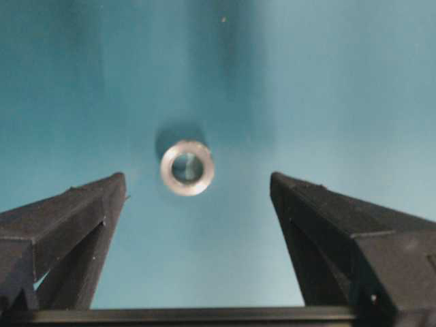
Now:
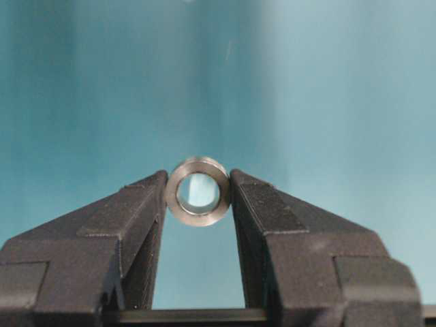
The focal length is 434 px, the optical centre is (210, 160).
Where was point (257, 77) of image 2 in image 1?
[261, 30]
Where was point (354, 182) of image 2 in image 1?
[356, 137]
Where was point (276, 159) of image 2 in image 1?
[280, 115]
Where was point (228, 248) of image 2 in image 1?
[231, 202]
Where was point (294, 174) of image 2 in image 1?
[297, 129]
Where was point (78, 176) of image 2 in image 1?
[83, 134]
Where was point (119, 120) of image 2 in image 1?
[121, 77]
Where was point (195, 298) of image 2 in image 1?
[200, 247]
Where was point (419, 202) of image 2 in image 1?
[419, 156]
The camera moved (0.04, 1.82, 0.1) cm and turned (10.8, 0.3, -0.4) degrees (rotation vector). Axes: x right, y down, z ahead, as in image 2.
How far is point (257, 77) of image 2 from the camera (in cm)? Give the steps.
Same point in image 1: (261, 30)
Lens distortion: small
With the camera's turn undone = (261, 30) rotated by (-10.8, -0.3, 0.4) degrees = (257, 116)
Disparity in y = 116 - 77 = 39 px
Pixels from centre = 116 - 160 = -44 px
Depth = (focal length * move down - pixels from centre * move ahead) / disparity = (434 * 1.82 - (-44) * 0.1) / 39 = (789.88 - (-4.4)) / 39 = 794.28 / 39 = 20.4 cm
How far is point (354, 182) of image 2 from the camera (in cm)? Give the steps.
Same point in image 1: (356, 137)
Lens distortion: small
With the camera's turn undone = (356, 137) rotated by (-10.8, -0.3, 0.4) degrees = (355, 220)
Disparity in y = 220 - 182 = 38 px
Pixels from centre = 220 - 160 = 60 px
Depth = (focal length * move down - pixels from centre * move ahead) / disparity = (434 * 1.82 - 60 * 0.1) / 38 = (789.88 - 6) / 38 = 783.88 / 38 = 20.6 cm
